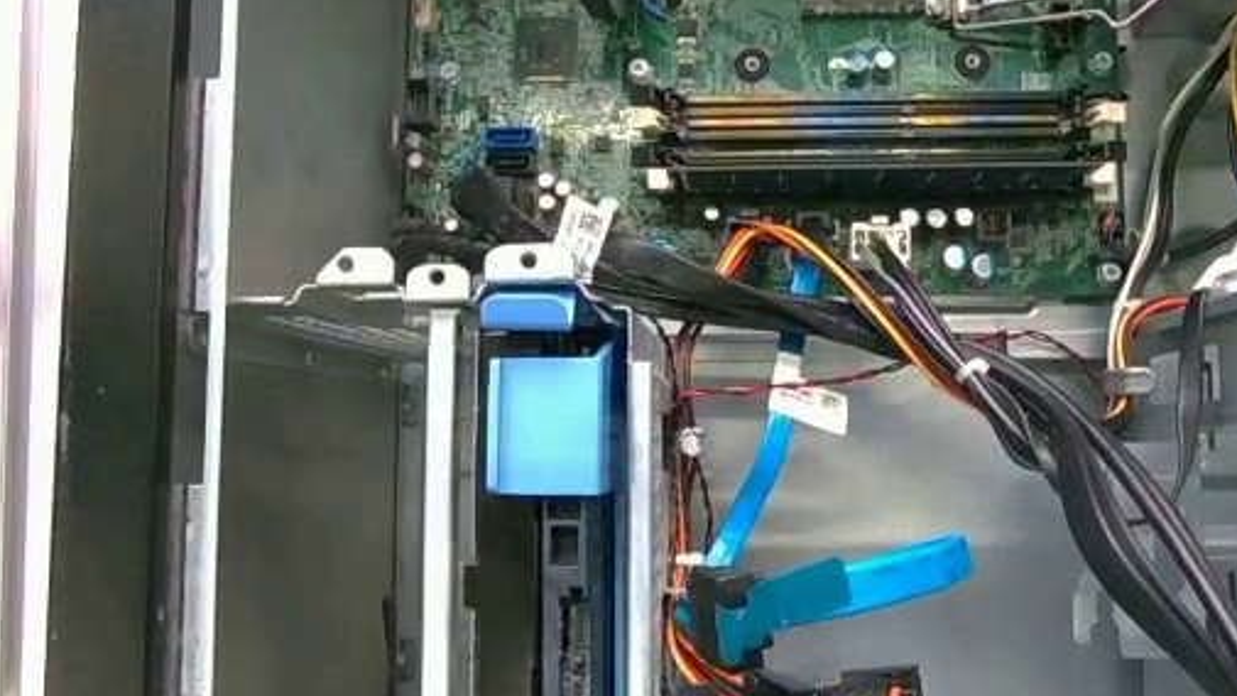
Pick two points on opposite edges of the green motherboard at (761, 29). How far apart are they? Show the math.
Actual span ≈ 23.9 cm
Edges: (412, 29), (1110, 29)
Span in pixels = 1110 - 412 = 698 px
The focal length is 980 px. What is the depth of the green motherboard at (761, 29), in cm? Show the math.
Depth = focal length * actual span / span in pixels = 980 * 23.9 / 698 = 33.6 cm
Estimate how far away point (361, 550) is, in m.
0.302
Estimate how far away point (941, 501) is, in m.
0.337
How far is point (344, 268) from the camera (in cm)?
19.0
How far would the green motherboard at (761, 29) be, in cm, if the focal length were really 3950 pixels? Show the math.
Depth = focal length * actual span / span in pixels = 3950 * 23.9 / 698 = 135.3 cm
